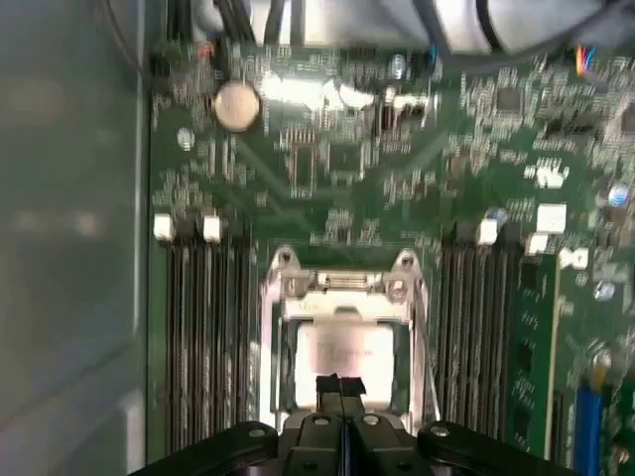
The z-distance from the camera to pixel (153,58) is 172 mm.
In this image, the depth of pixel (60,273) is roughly 124 mm.
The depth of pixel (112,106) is 152 mm.
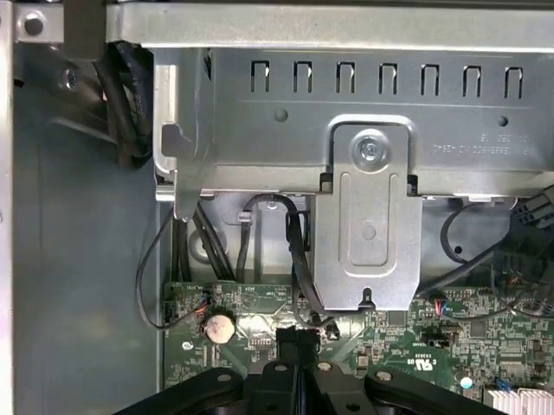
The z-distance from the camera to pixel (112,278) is 172 mm.
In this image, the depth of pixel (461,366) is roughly 244 mm.
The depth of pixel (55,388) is 126 mm.
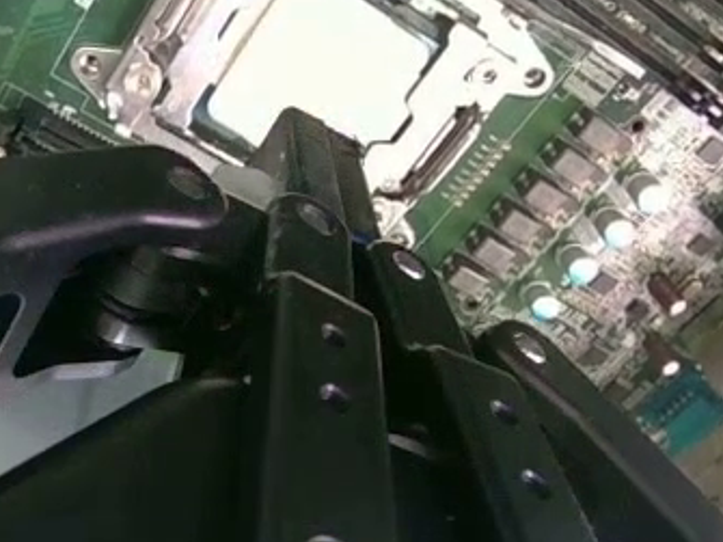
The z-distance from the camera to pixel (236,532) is 69 mm.
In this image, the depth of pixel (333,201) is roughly 137 mm.
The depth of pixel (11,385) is 96 mm.
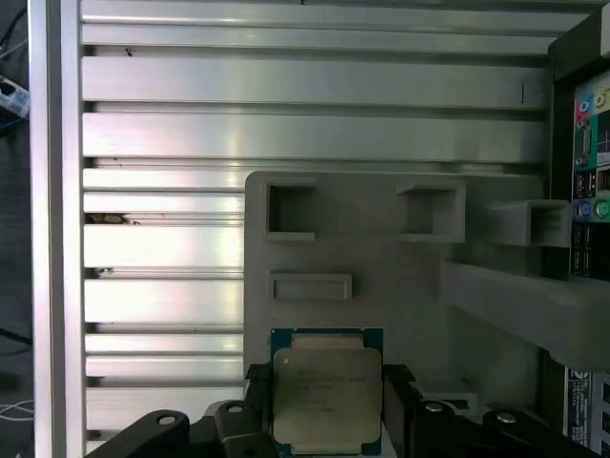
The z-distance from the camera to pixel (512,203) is 250 mm.
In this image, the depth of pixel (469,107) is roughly 276 mm.
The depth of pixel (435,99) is 274 mm.
